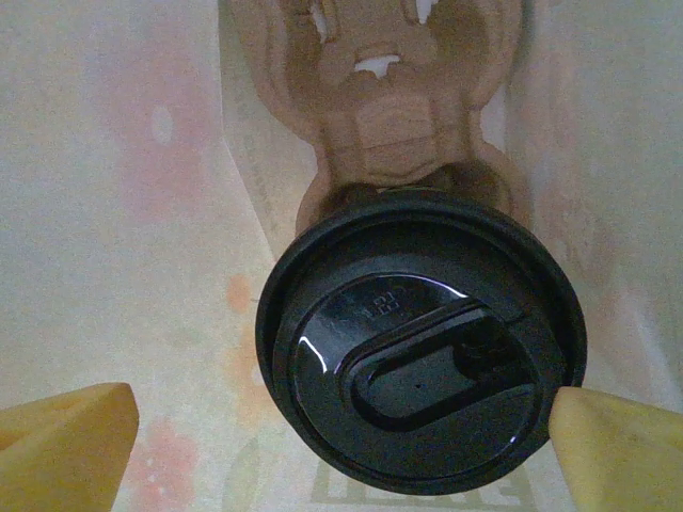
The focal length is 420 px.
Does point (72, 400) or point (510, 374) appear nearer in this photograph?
point (72, 400)

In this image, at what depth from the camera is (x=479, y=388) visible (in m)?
0.111

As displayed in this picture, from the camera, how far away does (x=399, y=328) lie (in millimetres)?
105

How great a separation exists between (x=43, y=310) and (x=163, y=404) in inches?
4.11

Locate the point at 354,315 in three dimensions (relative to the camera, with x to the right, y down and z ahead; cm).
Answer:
(0.4, 1.5, 10.6)

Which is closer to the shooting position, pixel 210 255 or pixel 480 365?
pixel 480 365

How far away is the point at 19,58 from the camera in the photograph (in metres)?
0.205

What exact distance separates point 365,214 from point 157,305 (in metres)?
0.208

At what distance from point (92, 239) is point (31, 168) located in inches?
1.92

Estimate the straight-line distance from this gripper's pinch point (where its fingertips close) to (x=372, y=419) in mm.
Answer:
26

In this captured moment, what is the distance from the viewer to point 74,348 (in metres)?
0.285

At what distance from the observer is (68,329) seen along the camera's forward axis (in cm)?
27.7

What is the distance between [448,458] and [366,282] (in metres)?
0.060

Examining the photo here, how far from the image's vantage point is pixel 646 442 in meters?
0.068

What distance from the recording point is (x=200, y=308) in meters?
0.270

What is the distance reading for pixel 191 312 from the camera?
10.70 inches

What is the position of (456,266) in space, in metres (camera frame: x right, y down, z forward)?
(0.029, 0.002, 0.104)

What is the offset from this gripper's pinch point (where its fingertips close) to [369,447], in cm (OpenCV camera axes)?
(0.7, 2.1, 2.5)

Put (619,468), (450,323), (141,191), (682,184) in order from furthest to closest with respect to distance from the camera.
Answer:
(141,191) → (682,184) → (450,323) → (619,468)

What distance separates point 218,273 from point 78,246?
0.084 metres

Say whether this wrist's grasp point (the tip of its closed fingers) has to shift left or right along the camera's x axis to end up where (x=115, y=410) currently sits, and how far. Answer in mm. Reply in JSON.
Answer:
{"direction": "left", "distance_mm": 48}

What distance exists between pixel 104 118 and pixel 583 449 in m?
0.245

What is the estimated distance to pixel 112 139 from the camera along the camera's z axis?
0.730 ft

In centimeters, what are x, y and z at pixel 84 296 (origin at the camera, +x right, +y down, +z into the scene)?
(-16.3, 2.6, 26.6)

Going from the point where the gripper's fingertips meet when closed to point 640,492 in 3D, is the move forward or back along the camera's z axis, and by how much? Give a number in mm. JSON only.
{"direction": "back", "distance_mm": 26}

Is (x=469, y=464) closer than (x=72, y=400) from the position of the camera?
No

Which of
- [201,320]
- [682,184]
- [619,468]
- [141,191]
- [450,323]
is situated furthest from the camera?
[201,320]
